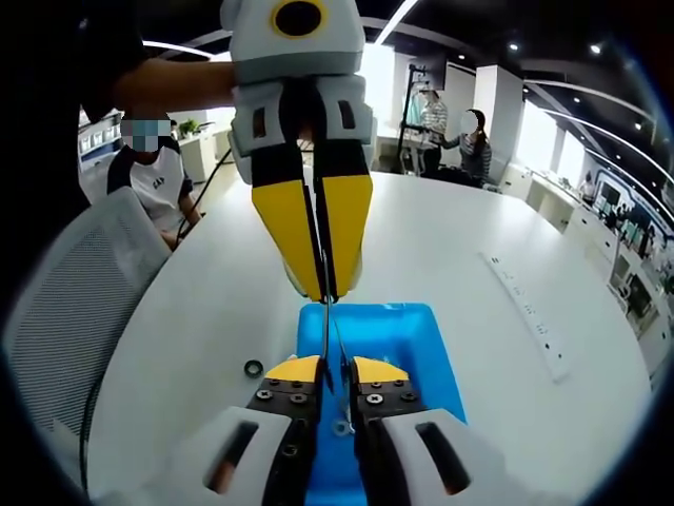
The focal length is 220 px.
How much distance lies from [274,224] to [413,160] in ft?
7.815

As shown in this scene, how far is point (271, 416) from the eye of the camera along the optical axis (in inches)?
2.08

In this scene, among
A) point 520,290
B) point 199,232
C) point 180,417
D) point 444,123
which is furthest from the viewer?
point 444,123

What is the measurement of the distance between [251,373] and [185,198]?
89.0cm

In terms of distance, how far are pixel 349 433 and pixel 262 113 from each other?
231 millimetres

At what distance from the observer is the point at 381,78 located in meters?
2.833

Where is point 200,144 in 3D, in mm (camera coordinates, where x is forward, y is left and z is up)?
(2421, 1955, 1602)

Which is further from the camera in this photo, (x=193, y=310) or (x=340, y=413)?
(x=193, y=310)

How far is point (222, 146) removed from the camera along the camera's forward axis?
3.257 m

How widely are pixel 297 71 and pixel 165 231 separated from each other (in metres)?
0.884

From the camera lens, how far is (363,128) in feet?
0.317

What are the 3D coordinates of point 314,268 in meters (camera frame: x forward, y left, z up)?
(0.080, 0.009, -0.004)

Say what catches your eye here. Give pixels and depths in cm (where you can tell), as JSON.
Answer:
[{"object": "dark washer", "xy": [253, 369], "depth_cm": 18.6}, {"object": "container", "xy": [399, 326], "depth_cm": 20.8}, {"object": "thin metal tweezers", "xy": [328, 311]}]

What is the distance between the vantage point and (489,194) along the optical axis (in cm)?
71.3

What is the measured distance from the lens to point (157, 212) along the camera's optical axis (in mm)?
634

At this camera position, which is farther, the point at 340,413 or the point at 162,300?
the point at 162,300

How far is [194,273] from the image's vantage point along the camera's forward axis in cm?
28.2

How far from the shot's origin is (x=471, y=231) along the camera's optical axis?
0.440m
